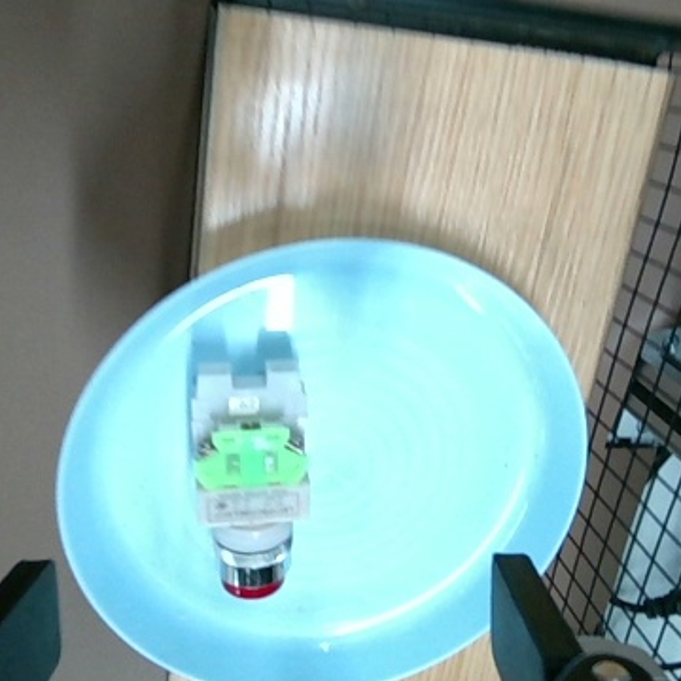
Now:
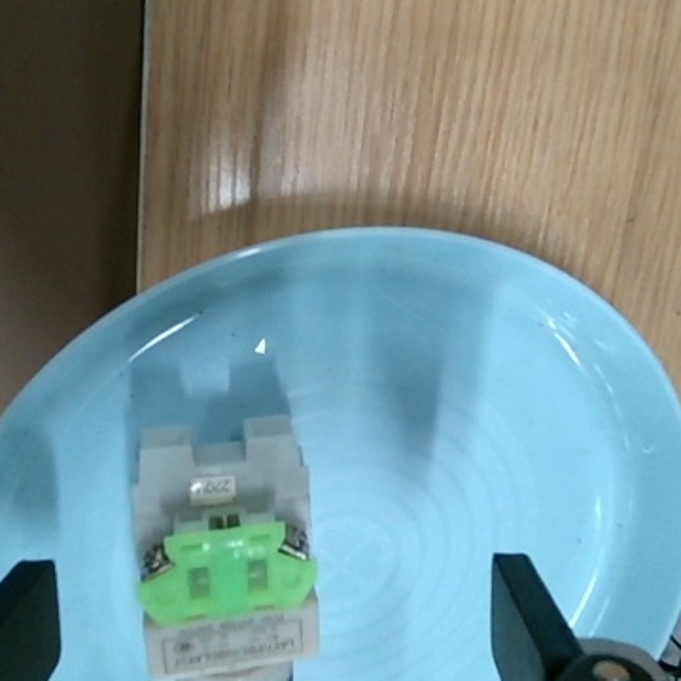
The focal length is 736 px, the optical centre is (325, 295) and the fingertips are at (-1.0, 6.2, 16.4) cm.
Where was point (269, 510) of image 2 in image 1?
[280, 420]
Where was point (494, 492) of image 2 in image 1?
[443, 423]
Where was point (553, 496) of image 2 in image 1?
[487, 431]
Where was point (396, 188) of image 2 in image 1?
[377, 209]
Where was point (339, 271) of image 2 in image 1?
[335, 265]
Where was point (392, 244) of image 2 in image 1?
[370, 250]
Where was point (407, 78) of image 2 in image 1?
[386, 135]
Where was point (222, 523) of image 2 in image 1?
[249, 426]
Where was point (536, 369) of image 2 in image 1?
[475, 340]
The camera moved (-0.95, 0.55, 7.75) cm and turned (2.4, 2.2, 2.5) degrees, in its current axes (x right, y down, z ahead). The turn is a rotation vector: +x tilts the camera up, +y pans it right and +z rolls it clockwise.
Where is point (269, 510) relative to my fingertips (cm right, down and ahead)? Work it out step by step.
Match in image 1: (280, 420)
Lens distortion: small
Corrected for the turn = (280, 420) rotated by (-2.4, -2.2, -2.5) degrees = (257, 455)
Disparity in y = 455 - 510 = -55 px
Pixels from centre = 455 - 295 = 160 px
Depth = (focal length * move down - pixels from centre * move ahead) / disparity = (736 * 0.55 - 160 * 7.75) / (-55) = (404.8 - 1240) / (-55) = -835.2 / (-55) = 15.2 cm
Right of the camera = (x - centre x) * depth / focal length = (269 - 325) * 15.2 / 736 = -1.2 cm
Down from the camera = (y - centre y) * depth / focal length = (510 - 295) * 15.2 / 736 = 4.4 cm
Offset = (right, down, depth) - fingertips = (-1.2, 4.4, 15.2) - (-1.0, 6.2, 16.4) = (-0.2, -1.8, -1.2) cm
Would closing now pinch that exact spot? no
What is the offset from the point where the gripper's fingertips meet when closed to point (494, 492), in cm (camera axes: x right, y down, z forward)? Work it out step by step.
Match in image 1: (443, 423)
Lens distortion: small
Corrected for the turn = (443, 423) rotated by (-2.4, -2.2, -2.5) degrees = (421, 450)
Disparity in x = 421 - 494 = -73 px
Pixels from centre = 421 - 325 = 96 px
Depth = (focal length * move right - pixels from centre * move ahead) / disparity = (736 * (-0.95) - 96 * 7.75) / (-73) = (-699.2 - 744) / (-73) = -1443.2 / (-73) = 19.8 cm
Right of the camera = (x - centre x) * depth / focal length = (494 - 325) * 19.8 / 736 = 4.5 cm
Down from the camera = (y - centre y) * depth / focal length = (492 - 295) * 19.8 / 736 = 5.3 cm
Offset = (right, down, depth) - fingertips = (4.5, 5.3, 19.8) - (-1.0, 6.2, 16.4) = (5.5, -0.9, 3.4) cm
Would closing now pinch that exact spot? no
